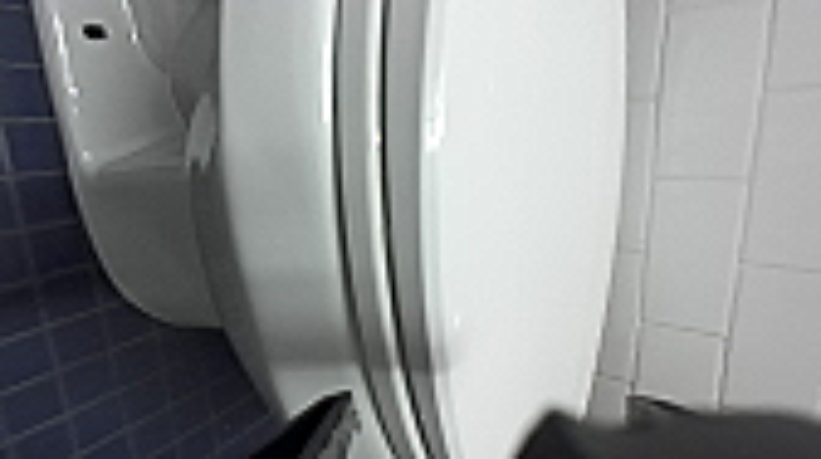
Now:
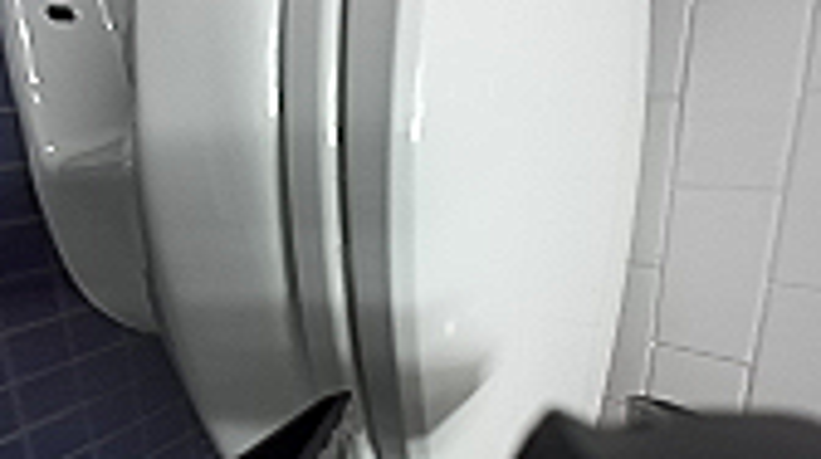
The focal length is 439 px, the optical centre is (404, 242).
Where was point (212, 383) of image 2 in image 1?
[274, 339]
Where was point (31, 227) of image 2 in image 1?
[70, 227]
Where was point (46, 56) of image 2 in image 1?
[83, 70]
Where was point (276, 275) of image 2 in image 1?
[329, 249]
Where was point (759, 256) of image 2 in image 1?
[731, 239]
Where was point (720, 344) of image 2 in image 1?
[699, 319]
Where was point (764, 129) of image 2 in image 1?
[732, 125]
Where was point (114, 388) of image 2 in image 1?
[145, 376]
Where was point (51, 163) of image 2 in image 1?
[89, 168]
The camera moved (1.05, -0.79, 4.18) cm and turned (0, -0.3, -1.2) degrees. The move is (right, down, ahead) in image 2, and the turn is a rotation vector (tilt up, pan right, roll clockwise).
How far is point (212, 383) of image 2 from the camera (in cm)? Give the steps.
Same point in image 1: (274, 339)
Lens distortion: small
Without the rotation = (274, 339) rotated by (0, 0.3, 1.2) degrees = (274, 336)
Disparity in x = 274 − 212 = 62 px
Pixels from centre = 274 − 404 = -130 px
Depth = (focal length × move right − pixels from centre × move ahead) ÷ disparity = (439 × 1.05 − (-130) × 4.18) ÷ 62 = (460.95 − (-543.4)) ÷ 62 = 1004.35 ÷ 62 = 16.2 cm
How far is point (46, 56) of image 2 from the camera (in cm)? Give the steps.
Same point in image 1: (83, 70)
Lens distortion: small
Without the rotation = (83, 70) rotated by (0, 0.3, 1.2) degrees = (90, 64)
Disparity in x = 90 − 46 = 44 px
Pixels from centre = 90 − 404 = -314 px
Depth = (focal length × move right − pixels from centre × move ahead) ÷ disparity = (439 × 1.05 − (-314) × 4.18) ÷ 44 = (460.95 − (-1312.52)) ÷ 44 = 1773.47 ÷ 44 = 40.3 cm
